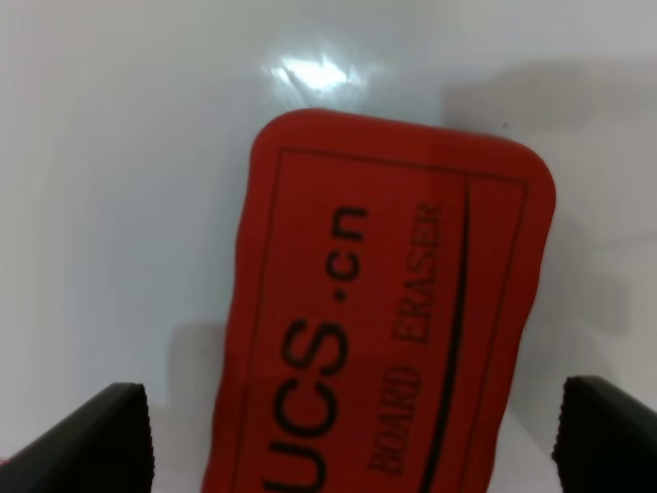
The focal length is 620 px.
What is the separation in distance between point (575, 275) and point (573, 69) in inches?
1.66

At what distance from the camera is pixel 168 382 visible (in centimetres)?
15.1

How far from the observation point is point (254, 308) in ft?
0.39

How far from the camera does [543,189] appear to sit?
109mm

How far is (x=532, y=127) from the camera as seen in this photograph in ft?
0.42

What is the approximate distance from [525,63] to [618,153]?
0.086ft

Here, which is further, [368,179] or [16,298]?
[16,298]

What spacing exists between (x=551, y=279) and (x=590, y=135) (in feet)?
0.10

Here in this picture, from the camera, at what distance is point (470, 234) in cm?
11.1

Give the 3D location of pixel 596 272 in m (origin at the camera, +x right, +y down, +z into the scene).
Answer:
(0.056, 0.006, 0.132)

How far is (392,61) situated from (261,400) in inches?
2.86

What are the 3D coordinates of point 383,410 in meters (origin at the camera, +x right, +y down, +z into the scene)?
(0.010, 0.031, 0.119)

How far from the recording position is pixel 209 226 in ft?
0.46

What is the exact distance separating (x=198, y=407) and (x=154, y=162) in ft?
0.19

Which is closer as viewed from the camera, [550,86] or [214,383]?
[550,86]

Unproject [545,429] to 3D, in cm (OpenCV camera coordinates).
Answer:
(4.9, 4.2, 14.1)

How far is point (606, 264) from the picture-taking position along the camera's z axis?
131mm

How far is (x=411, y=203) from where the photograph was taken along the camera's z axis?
0.11 metres

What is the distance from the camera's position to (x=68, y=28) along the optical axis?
13.5cm

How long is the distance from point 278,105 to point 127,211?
4.2cm
